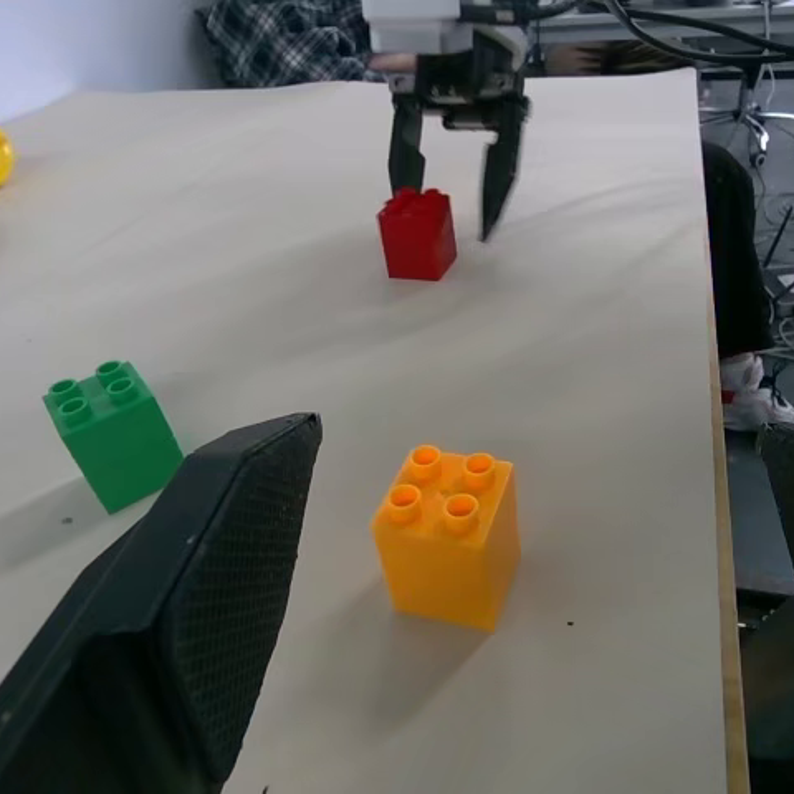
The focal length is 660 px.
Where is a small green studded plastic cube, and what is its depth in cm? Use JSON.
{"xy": [110, 422], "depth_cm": 23.1}
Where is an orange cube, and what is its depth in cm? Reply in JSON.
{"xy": [445, 521], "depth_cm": 17.3}
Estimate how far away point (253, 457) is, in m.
0.078
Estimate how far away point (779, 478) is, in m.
0.096
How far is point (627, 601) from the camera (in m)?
0.194
